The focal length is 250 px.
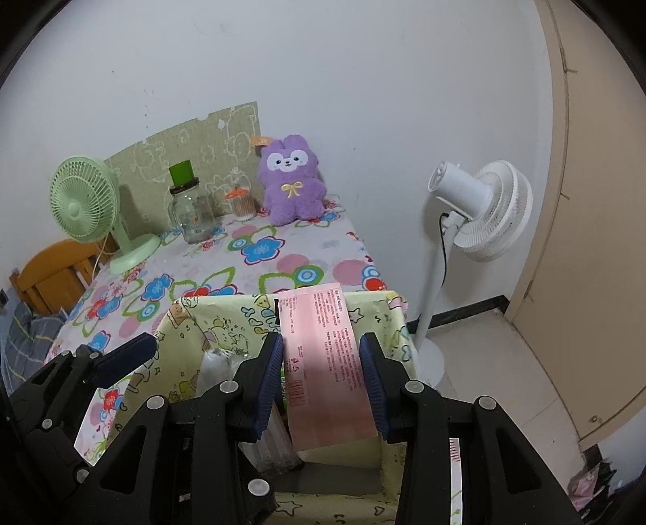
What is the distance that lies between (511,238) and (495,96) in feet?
1.658

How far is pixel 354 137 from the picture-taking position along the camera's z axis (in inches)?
22.15

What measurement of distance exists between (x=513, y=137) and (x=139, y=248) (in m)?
1.207

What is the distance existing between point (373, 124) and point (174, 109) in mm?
516

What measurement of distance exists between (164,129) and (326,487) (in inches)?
29.44

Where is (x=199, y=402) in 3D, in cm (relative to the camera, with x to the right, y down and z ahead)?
(-4.0, 4.1, 6.7)

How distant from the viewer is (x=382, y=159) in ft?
1.987

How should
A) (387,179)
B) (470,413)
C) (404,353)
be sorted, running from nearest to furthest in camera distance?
(470,413) < (404,353) < (387,179)

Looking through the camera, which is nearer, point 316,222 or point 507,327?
point 316,222

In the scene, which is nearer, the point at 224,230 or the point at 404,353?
the point at 404,353

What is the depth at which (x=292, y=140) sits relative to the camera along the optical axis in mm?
522

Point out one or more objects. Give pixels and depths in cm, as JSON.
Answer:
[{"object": "white standing fan", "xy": [476, 213], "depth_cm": 52.0}, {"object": "purple plush bunny", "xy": [292, 180], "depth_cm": 49.0}, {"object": "yellow cartoon-print fabric bin", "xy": [186, 318], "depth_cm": 20.1}, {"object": "pink soft pack", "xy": [324, 355], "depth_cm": 11.7}]

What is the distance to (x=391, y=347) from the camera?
156 millimetres

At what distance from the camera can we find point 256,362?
0.095 m

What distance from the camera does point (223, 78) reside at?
41.9 cm

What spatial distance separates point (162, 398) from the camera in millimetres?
66

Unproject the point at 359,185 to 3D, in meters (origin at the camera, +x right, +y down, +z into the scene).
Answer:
(0.105, -0.251, 0.645)

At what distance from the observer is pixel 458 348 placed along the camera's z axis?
3.293 ft
